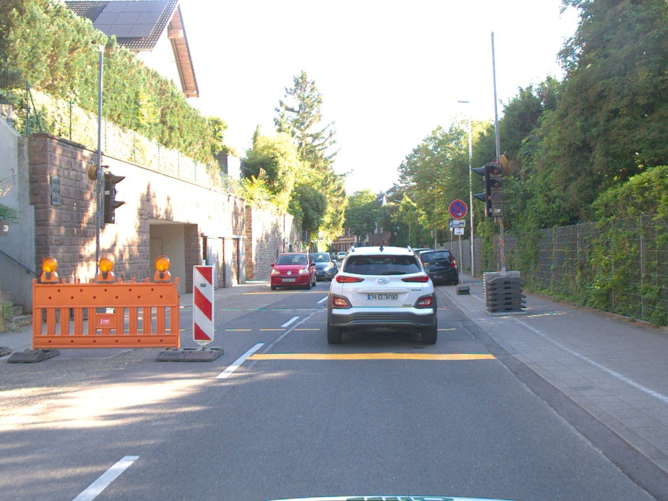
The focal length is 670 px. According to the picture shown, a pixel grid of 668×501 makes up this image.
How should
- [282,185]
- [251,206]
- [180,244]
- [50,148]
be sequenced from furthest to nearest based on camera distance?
[282,185] → [251,206] → [180,244] → [50,148]

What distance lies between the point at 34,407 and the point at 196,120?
23353mm

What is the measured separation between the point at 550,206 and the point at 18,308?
45.5 feet

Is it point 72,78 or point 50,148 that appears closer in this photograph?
point 50,148

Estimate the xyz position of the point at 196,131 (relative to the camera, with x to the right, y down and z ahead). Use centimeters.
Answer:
(-576, -477, 2862)

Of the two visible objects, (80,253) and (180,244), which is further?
(180,244)

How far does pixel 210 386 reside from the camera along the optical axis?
25.5 feet

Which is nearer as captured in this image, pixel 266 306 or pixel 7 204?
pixel 7 204

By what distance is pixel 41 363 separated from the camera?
32.0 feet

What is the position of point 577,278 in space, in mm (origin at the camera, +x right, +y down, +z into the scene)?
(6068, 662, 16580)

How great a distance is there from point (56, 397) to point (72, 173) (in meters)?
9.54

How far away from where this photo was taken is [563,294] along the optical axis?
57.3 feet

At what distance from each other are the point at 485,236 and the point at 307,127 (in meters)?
49.3

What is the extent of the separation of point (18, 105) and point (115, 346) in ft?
28.4

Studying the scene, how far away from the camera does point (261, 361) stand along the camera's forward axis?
9.46 m

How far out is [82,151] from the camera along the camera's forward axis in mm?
16289

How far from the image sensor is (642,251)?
12358 mm

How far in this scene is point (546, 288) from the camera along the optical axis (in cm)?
1955

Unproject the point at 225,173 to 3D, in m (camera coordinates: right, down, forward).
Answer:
(-5.66, -3.85, 35.53)

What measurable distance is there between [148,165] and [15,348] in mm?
11536

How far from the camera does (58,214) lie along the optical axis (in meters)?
15.1

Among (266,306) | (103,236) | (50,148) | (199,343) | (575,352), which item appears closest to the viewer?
(575,352)

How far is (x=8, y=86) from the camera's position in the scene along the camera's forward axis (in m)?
15.9
